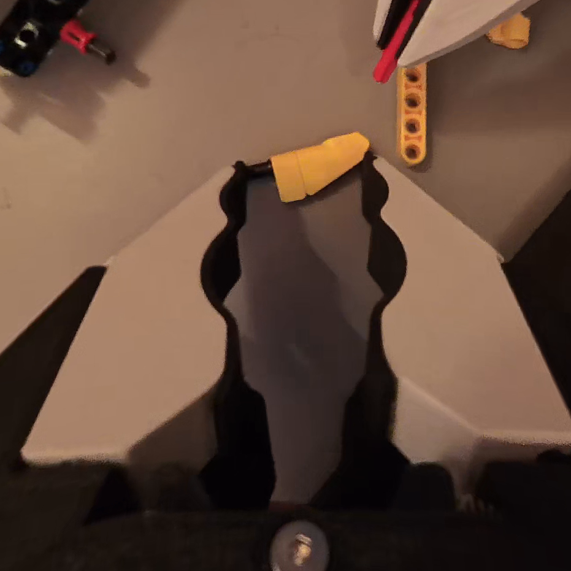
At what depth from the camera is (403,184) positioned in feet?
0.376

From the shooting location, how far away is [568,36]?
0.475 ft

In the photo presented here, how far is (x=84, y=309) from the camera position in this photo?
0.087 meters

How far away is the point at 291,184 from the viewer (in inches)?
5.77

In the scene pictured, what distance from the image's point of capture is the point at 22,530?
6.2cm

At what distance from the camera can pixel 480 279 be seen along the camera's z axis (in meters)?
0.089

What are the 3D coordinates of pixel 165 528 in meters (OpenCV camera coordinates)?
(-0.012, 0.024, 0.057)

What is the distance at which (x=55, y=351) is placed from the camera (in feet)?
0.264

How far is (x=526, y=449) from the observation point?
0.217 ft

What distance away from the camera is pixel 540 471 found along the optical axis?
0.064m

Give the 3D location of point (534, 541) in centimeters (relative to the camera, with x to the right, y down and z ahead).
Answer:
(2.6, 2.6, 5.4)
